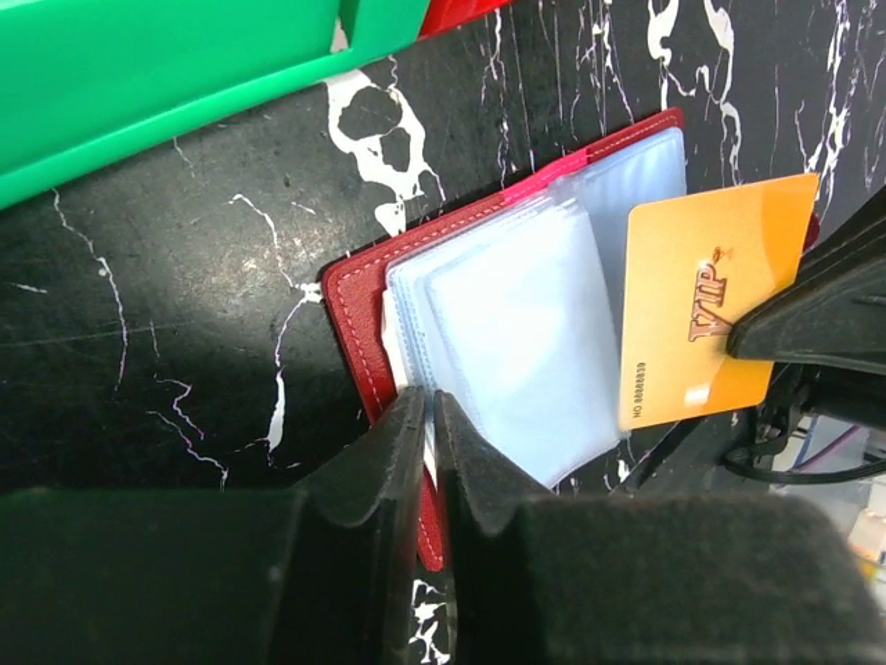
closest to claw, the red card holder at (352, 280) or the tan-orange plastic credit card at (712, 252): the red card holder
